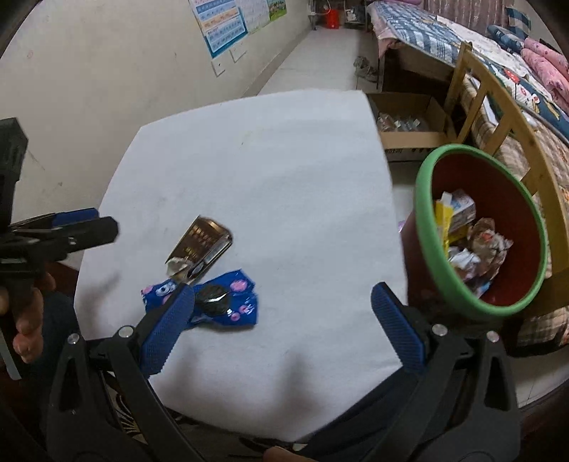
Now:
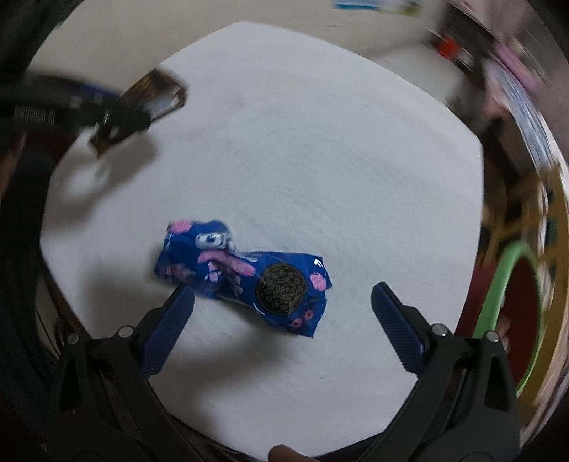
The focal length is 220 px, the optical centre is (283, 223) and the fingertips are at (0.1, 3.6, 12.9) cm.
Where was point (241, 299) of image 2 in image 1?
[195, 315]
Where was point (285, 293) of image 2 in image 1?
[213, 300]
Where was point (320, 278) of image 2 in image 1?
[240, 282]
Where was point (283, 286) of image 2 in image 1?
[212, 296]
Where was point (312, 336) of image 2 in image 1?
[256, 323]
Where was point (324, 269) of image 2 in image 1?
[243, 276]
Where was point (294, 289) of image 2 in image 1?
[219, 295]
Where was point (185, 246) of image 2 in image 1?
[153, 299]
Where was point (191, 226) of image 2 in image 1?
[152, 287]
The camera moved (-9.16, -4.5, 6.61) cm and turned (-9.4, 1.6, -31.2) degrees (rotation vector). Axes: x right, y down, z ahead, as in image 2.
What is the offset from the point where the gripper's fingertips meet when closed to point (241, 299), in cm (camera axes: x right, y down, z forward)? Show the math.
Same point in image 1: (195, 315)
Lens distortion: large, but it mostly cancels out here
Corrected for the turn = (195, 315) rotated by (9.4, -1.6, 31.2) degrees = (166, 220)
Shift in y = 220 - 299 = -79 px
Pixels from centre = 220 - 223 = -3 px
Depth = (focal length * move down - pixels from centre * move ahead) / shift = (220 * (-4.5) - (-3) * 6.61) / (-79) = (-990 - (-19.83)) / (-79) = -970.17 / (-79) = 12.3 cm
Right of the camera: about -2.5 cm
Down from the camera: about 4.5 cm
Offset = (right, down, depth) - fingertips = (-2.5, 4.5, 12.3) - (0.1, 3.6, 12.9) = (-2.6, 0.9, -0.6) cm
If I closed now, would that point be between the fingertips? maybe
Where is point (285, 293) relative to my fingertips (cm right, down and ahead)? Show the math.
Same point in image 1: (213, 300)
Lens distortion: too large to triangulate
Depth by eye: about 12.9 cm
Right of the camera: about 0.1 cm
Down from the camera: about 4.3 cm
Offset = (right, down, depth) - fingertips = (0.1, 4.3, 12.9) - (0.1, 3.6, 12.9) = (0.0, 0.7, 0.0) cm
If I closed now, would that point be between the fingertips? yes
